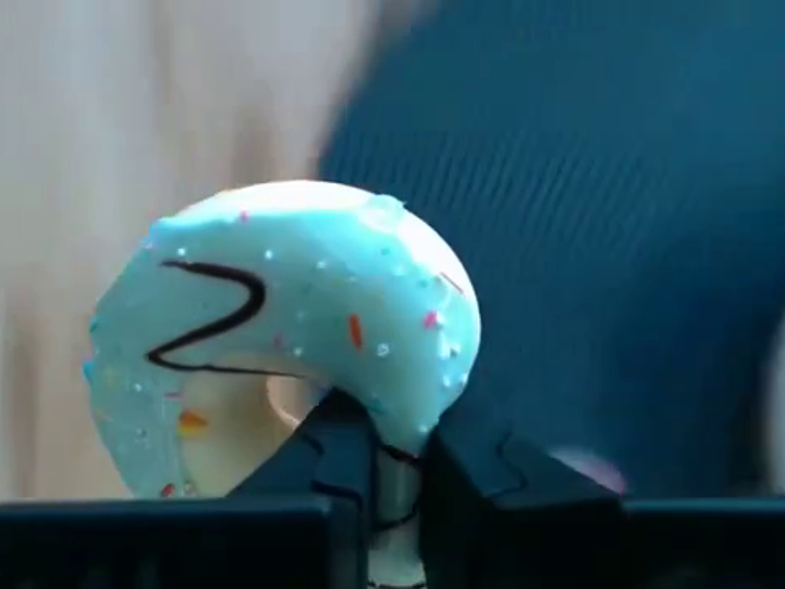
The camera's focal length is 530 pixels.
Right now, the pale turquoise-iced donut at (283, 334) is 33 mm from the gripper tips.
